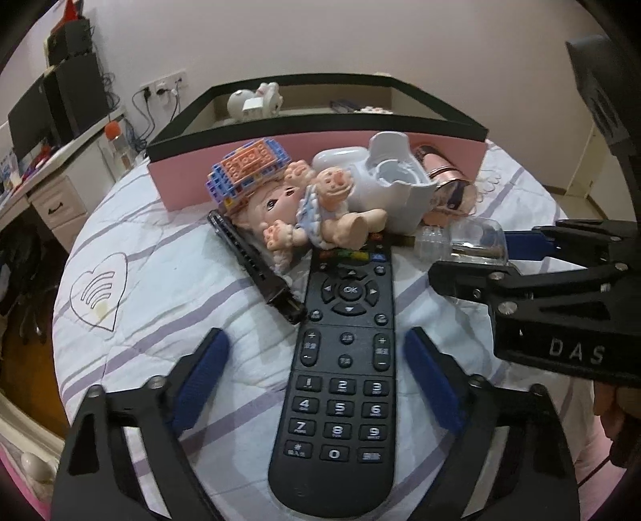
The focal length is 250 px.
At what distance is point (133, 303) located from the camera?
0.118m

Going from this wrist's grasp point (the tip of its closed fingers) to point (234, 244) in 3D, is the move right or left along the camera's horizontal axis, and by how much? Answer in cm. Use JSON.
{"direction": "left", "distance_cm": 4.4}

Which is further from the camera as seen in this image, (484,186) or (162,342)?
(484,186)

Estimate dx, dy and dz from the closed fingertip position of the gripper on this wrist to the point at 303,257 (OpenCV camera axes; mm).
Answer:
(-6, -38, 8)

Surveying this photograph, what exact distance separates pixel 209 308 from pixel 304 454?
8.4 cm

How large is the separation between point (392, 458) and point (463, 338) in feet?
0.227

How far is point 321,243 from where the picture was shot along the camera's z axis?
4.43 inches

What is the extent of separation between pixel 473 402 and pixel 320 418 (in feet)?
0.176

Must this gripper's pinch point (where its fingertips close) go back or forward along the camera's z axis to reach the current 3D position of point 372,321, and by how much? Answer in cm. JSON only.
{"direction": "back", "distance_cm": 2.7}

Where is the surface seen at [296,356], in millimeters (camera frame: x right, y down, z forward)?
(-7, 38, 96)

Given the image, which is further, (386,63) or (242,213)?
(386,63)

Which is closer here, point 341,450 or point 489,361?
point 341,450

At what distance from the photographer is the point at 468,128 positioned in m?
0.153

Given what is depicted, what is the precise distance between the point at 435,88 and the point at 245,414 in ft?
4.829

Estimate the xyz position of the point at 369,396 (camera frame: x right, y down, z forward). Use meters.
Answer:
(0.020, 0.049, 0.081)

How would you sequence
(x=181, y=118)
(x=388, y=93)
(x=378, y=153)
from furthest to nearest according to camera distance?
(x=388, y=93) → (x=181, y=118) → (x=378, y=153)

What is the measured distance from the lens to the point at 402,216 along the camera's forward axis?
131 mm

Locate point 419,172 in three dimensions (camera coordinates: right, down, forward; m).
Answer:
(0.064, -0.055, 0.134)

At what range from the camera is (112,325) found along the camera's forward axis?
107 millimetres

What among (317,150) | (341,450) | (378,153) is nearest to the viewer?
(341,450)

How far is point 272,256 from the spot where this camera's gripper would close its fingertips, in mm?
46

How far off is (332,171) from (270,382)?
93 millimetres

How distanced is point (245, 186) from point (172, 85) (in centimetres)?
117.2

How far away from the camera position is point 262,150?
0.122 meters

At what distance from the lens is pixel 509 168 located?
0.228m

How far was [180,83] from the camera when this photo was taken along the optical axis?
0.773m

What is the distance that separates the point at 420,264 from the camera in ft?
0.441
